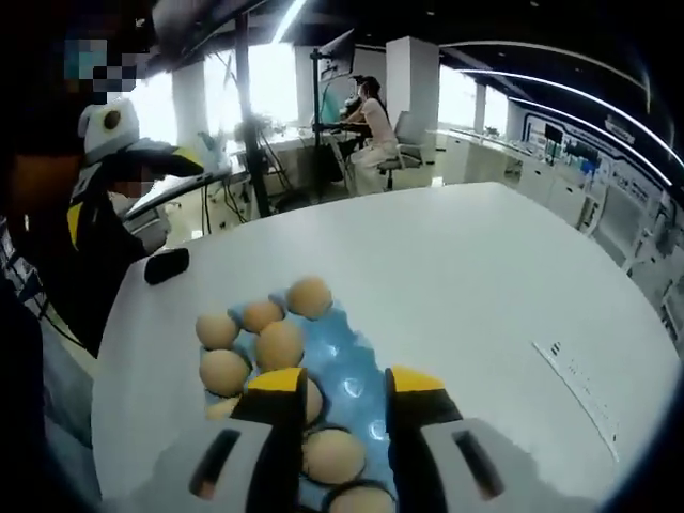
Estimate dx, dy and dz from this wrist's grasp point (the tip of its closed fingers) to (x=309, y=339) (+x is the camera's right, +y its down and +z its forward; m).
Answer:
(-0.041, 0.009, 0.053)

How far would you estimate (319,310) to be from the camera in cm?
19.9

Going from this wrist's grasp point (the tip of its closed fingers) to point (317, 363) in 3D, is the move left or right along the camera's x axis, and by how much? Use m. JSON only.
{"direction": "left", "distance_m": 0.031}

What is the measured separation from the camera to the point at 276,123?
235.3 centimetres

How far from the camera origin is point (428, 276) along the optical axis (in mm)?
287

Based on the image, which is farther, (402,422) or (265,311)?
(265,311)

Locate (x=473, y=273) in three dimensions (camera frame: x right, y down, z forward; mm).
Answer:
(188, 14, 289)

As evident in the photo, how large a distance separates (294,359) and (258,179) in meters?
0.55

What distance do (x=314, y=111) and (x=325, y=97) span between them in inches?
5.05

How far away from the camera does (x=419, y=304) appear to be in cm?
25.0

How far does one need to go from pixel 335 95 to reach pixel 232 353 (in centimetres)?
162.8

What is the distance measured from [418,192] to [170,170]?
525 mm

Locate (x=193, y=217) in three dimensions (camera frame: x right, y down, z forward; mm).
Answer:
(-1757, -534, 2169)

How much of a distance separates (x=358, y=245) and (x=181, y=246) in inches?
13.91

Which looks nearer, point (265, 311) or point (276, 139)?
point (265, 311)

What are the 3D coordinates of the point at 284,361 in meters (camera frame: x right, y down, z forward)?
(-0.045, 0.074, 0.154)

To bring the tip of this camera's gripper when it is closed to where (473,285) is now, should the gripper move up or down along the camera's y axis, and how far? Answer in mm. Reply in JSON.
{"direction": "up", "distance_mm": 25}

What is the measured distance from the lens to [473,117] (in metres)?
4.06

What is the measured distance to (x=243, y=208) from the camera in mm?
2082

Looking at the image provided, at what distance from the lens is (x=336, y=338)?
0.19 metres

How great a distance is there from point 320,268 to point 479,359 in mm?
228

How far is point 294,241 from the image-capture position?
0.36m

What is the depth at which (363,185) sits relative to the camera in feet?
5.97

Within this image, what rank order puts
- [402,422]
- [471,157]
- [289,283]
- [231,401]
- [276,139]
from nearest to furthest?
[402,422] < [231,401] < [289,283] < [276,139] < [471,157]

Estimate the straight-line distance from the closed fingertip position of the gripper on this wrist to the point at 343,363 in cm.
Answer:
5.1

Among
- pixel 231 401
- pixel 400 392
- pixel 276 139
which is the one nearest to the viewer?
pixel 400 392

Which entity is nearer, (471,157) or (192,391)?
(192,391)
